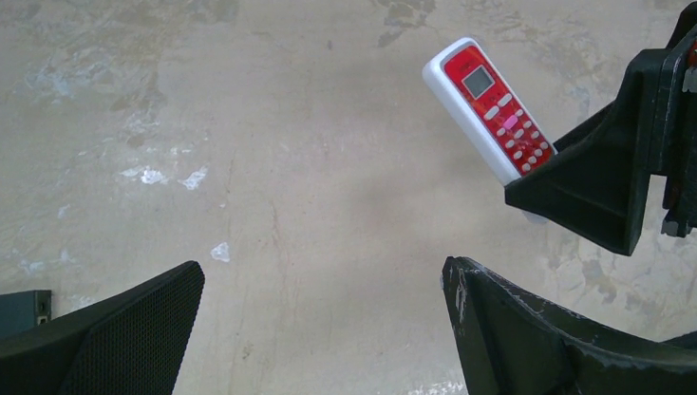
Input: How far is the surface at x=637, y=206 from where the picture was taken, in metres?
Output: 0.198
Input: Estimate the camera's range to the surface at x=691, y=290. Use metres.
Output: 0.441
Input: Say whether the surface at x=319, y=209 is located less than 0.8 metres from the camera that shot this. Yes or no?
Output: yes
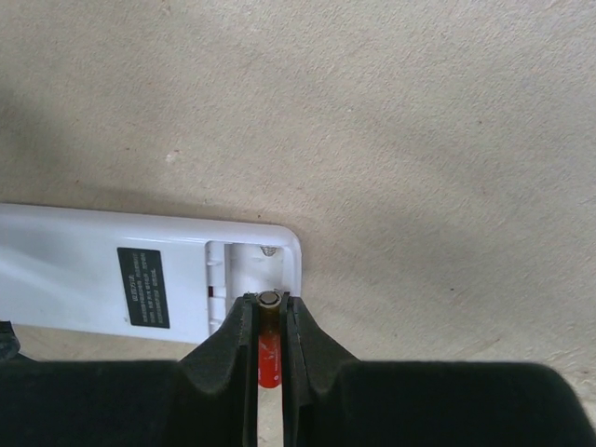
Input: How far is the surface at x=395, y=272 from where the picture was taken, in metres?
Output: 0.164
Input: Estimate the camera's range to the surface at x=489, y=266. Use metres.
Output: 0.159
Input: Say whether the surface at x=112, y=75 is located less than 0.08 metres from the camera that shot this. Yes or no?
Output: no
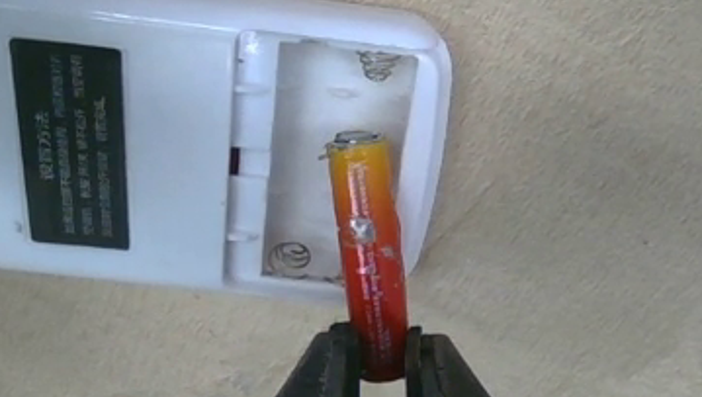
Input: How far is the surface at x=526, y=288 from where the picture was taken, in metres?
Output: 0.169
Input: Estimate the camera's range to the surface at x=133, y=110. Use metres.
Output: 0.137
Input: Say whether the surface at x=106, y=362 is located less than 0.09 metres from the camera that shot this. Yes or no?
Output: no
